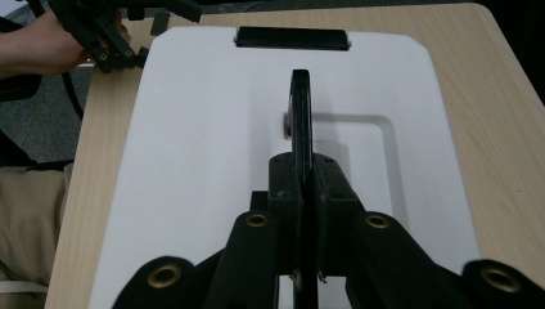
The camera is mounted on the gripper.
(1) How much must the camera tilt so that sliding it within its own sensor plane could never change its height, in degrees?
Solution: roughly 23 degrees
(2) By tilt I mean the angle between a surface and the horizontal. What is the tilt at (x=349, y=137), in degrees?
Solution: roughly 2 degrees
